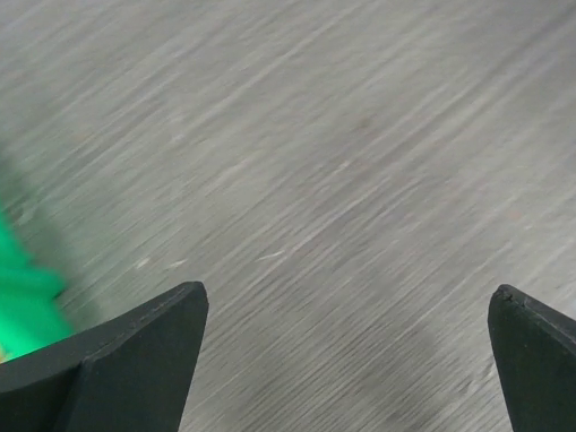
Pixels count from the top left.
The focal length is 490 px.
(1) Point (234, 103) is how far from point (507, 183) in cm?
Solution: 15.1 cm.
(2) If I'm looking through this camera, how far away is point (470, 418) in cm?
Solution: 20.8 cm.
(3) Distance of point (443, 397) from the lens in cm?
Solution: 21.3 cm.
